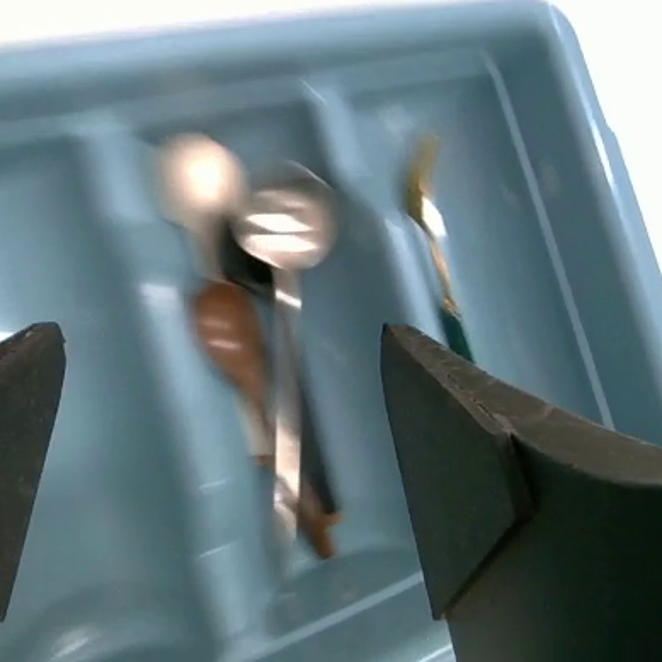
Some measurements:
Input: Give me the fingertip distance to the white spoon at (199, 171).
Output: about 20.2 cm
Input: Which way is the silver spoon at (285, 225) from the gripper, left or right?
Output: right
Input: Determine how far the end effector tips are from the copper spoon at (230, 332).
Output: about 18.7 cm
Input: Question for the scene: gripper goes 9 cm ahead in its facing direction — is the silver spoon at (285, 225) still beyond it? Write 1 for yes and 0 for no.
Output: 1
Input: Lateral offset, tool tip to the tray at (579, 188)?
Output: right 18.9 cm
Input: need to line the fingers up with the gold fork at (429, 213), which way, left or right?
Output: right
